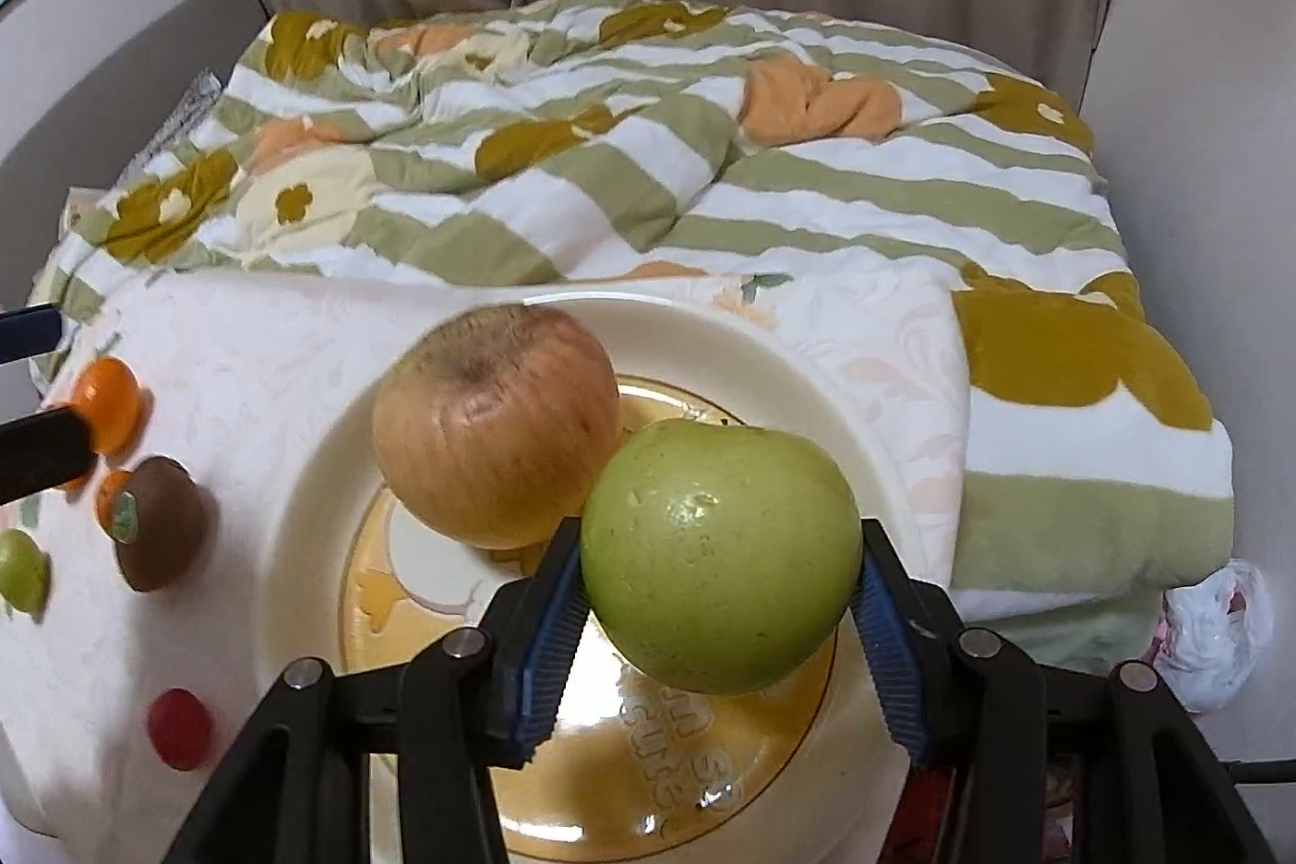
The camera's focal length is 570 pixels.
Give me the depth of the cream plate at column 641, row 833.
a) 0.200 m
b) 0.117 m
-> b
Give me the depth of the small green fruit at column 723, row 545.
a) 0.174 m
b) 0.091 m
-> b
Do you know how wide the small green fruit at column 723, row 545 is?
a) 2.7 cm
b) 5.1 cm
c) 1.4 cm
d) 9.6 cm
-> b
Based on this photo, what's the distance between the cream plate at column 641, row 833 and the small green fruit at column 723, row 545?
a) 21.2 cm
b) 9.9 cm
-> b
